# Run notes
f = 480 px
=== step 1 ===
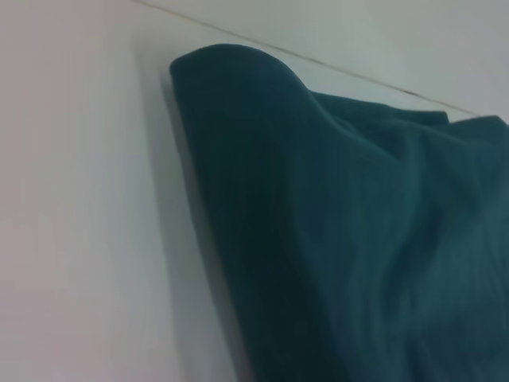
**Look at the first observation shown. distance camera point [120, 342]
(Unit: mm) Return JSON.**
{"value_mm": 180}

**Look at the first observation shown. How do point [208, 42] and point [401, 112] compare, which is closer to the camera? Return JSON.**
{"value": "point [208, 42]"}

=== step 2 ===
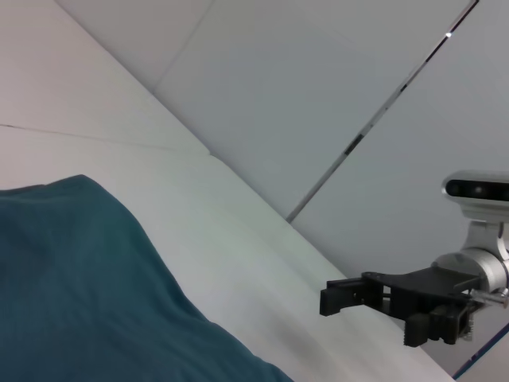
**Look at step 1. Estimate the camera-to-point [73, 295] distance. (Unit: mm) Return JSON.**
{"value_mm": 178}

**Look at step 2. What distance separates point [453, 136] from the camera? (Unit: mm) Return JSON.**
{"value_mm": 774}

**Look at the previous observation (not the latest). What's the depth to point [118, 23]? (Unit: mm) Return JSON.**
{"value_mm": 254}

